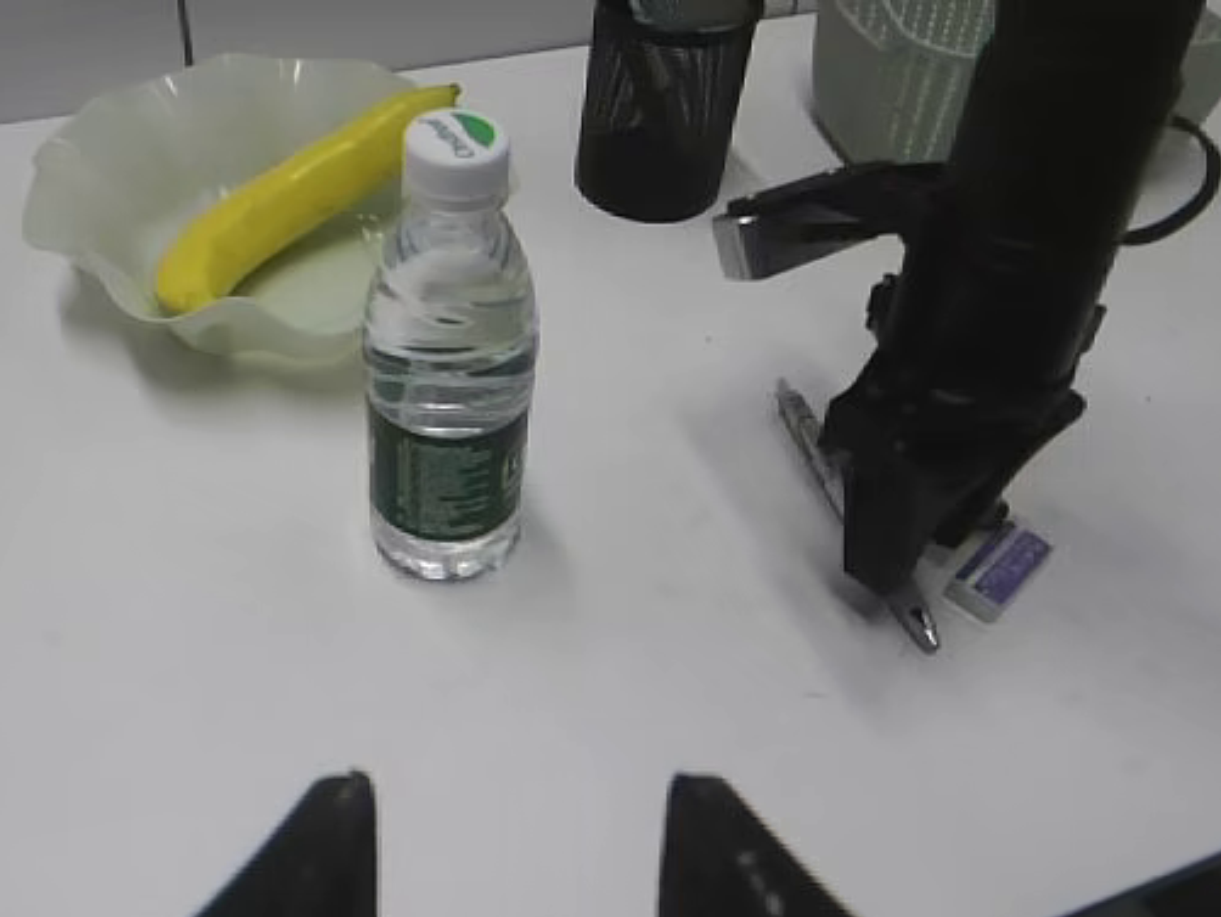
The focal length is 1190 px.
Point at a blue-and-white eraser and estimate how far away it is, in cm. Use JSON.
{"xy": [1015, 553], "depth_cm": 46.4}
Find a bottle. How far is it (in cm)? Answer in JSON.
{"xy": [453, 310], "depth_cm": 36.3}
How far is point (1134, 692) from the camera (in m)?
0.436
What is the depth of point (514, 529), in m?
0.453
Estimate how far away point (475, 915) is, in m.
0.366
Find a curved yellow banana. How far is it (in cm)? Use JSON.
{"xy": [346, 164], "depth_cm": 54.7}
